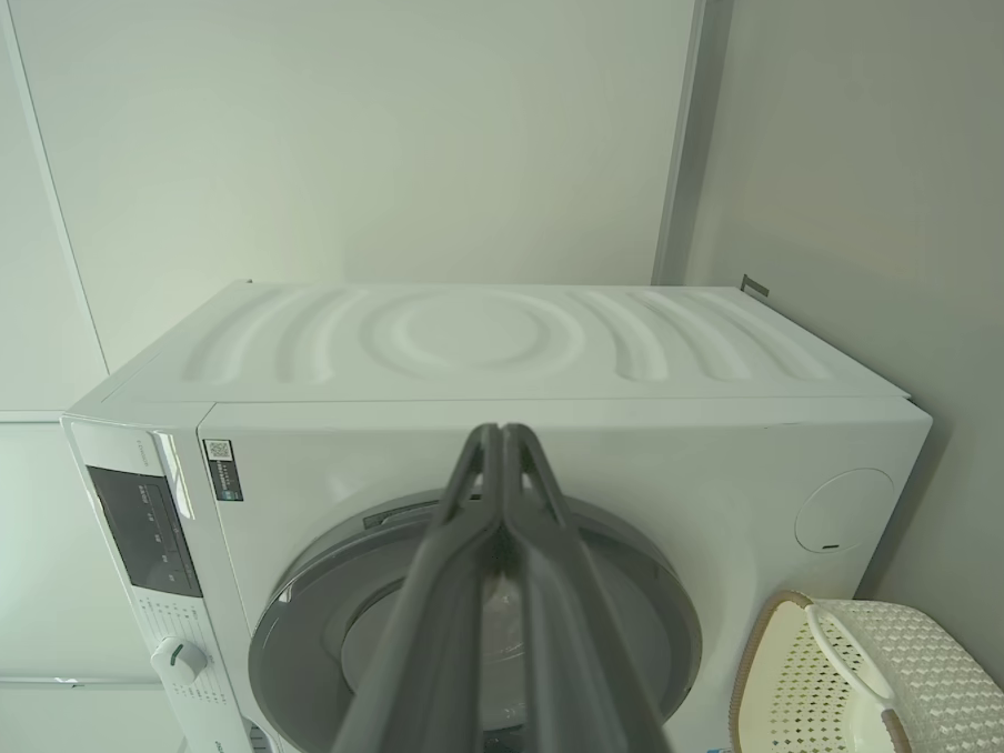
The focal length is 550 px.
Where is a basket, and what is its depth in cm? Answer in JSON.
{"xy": [831, 704], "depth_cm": 60.4}
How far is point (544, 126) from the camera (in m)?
0.901
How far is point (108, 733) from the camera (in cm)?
119.2
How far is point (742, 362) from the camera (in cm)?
53.1
